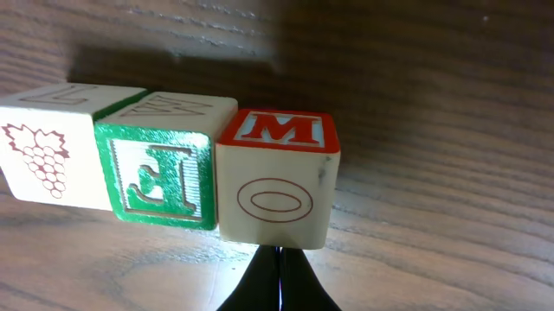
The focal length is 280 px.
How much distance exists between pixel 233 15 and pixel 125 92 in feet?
0.13

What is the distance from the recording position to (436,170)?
9.5 centimetres

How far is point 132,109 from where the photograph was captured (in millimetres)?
74

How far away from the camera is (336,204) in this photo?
105 mm

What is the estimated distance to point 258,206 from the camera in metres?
0.07

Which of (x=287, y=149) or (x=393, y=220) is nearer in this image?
(x=287, y=149)

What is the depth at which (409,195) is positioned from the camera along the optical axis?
10.0 cm

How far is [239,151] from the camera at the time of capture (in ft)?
0.21

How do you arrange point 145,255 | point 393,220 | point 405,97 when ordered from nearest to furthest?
1. point 405,97
2. point 393,220
3. point 145,255

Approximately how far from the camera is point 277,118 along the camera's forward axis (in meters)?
0.08

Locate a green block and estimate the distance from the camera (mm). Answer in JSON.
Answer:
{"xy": [156, 177], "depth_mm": 68}

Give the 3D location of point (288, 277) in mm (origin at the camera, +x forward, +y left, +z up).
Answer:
(64, -3, -28)

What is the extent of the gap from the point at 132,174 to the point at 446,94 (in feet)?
0.30

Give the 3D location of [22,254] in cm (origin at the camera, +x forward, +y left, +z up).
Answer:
(13.8, 12.5, -5.0)

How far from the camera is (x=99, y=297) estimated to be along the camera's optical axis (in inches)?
5.79

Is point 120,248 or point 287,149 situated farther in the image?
point 120,248

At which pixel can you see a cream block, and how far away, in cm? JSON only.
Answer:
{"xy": [48, 164], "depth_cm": 7.0}

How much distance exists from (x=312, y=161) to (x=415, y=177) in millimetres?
53

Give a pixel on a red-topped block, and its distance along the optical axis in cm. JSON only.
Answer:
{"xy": [275, 186], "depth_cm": 6.7}

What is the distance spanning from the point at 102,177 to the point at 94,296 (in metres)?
0.12
